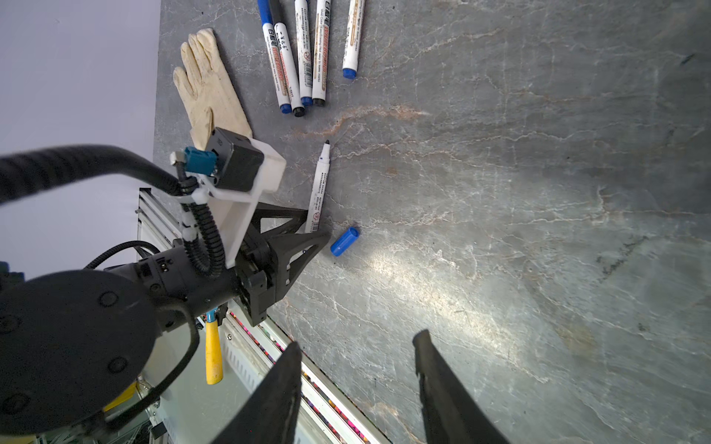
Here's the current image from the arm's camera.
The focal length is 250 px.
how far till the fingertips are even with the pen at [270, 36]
Roughly 29.6 centimetres.
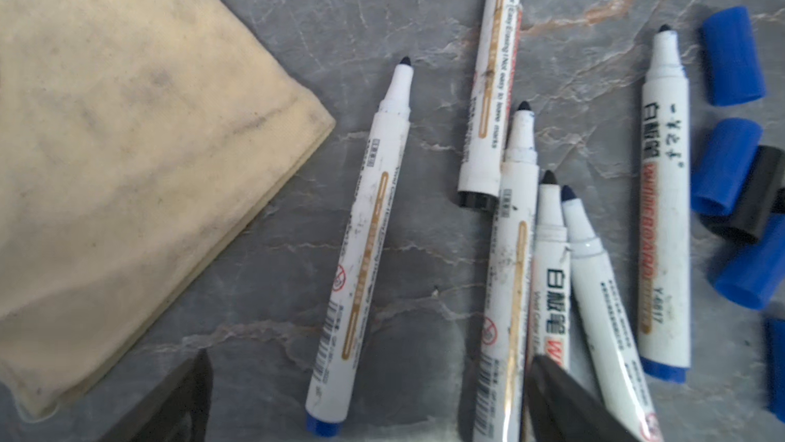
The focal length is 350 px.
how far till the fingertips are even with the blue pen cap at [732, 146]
Roughly 6.0 centimetres.
